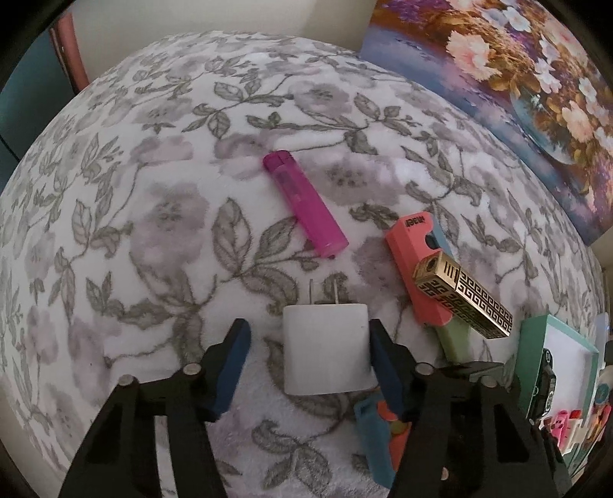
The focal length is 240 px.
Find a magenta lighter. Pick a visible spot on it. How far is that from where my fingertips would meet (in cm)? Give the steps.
Where the fingertips would meet: at (305, 324), depth ≈ 13.1 cm
Magenta lighter: at (304, 203), depth ≈ 14.1 cm
Forward = object depth - fingertip depth = 14.1 - 13.1 = 1.0 cm
Right of the fingertips ≈ 0.0 cm
Down from the fingertips ≈ -7.1 cm
Straight-line distance = √(forward² + right² + down²) = √(1.0² + 0.0² + (-7.1)²) = 7.2 cm
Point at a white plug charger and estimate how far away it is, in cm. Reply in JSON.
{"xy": [328, 351], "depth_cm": 10.0}
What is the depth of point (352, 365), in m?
0.10
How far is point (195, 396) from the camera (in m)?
0.06
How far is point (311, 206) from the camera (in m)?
0.14
